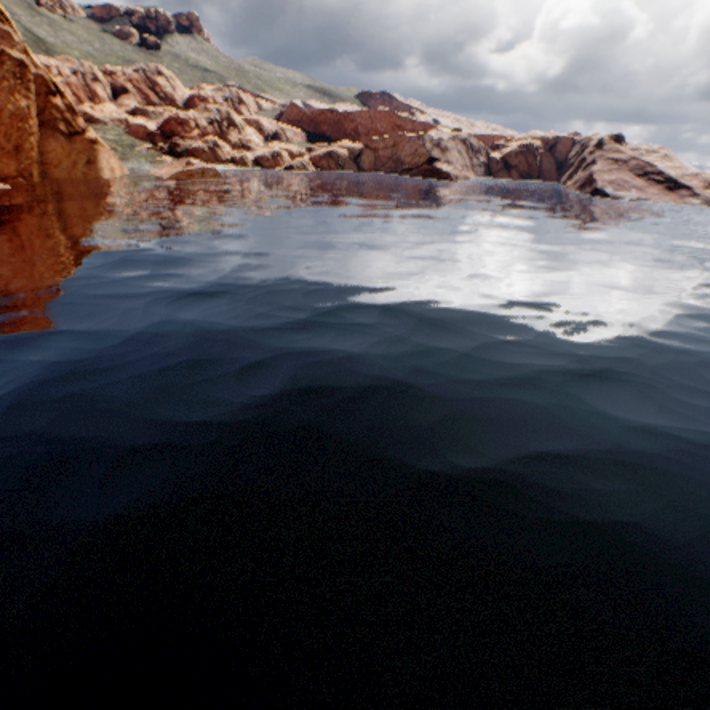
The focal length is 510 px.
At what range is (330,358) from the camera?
21.6 m

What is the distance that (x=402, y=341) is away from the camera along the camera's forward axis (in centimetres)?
2411

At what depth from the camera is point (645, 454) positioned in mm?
16271

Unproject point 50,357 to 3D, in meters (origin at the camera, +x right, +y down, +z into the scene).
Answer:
(-11.73, 0.17, 19.85)

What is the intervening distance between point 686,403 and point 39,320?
27.7 meters

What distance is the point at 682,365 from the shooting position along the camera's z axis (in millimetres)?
23777

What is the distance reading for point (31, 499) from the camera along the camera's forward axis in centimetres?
1237

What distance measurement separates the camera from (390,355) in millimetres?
22390

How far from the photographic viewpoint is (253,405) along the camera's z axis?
17.5 meters

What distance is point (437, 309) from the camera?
28.9m

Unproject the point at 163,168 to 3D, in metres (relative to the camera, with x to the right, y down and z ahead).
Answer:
(-29.57, -28.28, 83.38)

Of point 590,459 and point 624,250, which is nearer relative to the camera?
point 590,459

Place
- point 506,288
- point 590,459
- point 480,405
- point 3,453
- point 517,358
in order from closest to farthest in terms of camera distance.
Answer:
point 3,453, point 590,459, point 480,405, point 517,358, point 506,288

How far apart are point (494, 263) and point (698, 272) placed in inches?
680

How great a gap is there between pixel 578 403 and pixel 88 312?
22.1 meters

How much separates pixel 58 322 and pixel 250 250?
1765 cm

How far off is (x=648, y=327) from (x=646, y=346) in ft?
11.5

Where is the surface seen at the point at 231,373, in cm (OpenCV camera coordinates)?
(-477, 78, 1976)

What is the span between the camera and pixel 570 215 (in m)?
71.3

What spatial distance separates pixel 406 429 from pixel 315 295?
14.8m

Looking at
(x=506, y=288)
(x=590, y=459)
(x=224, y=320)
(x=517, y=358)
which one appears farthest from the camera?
(x=506, y=288)

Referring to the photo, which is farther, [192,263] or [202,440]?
[192,263]
